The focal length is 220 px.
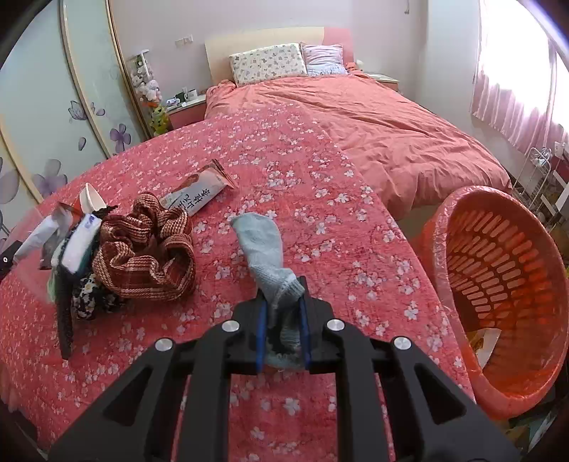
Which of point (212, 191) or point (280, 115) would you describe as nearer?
point (212, 191)

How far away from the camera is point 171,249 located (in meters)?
0.140

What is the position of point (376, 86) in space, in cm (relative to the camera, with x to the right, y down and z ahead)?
(76.9, -120.2, 138.2)

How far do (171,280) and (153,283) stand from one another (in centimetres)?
1.4

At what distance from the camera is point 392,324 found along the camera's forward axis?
11.7 centimetres

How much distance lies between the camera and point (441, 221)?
6.73 inches

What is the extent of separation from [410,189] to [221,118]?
0.552m

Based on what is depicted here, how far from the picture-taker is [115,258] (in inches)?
4.39

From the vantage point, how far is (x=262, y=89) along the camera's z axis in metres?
1.444

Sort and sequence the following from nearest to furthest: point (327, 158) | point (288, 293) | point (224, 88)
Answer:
point (288, 293) < point (327, 158) < point (224, 88)

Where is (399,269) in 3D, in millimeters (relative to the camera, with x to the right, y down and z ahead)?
(84, 27, 140)

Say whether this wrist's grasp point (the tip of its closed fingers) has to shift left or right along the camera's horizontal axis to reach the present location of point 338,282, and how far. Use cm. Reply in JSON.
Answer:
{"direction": "right", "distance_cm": 3.6}

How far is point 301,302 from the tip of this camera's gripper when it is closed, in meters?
0.036

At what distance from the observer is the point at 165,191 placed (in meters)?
0.232

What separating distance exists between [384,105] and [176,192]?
1.351 m

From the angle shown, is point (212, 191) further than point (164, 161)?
No

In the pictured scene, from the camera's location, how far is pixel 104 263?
0.109 m

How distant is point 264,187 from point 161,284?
0.132 m

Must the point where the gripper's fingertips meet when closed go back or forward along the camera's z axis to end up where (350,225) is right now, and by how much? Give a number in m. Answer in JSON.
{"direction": "forward", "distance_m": 0.041}

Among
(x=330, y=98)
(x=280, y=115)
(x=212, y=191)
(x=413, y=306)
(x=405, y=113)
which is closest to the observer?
(x=413, y=306)

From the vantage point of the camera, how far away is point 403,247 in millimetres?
151

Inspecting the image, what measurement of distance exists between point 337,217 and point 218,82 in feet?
7.268

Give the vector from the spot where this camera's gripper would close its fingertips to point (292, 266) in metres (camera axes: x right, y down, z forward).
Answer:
(0.005, -0.013, 0.023)

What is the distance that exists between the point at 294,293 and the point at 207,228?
0.117 m

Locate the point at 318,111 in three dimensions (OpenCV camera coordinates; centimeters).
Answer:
(18.5, -64.1, 102.5)

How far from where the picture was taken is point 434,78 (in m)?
1.705
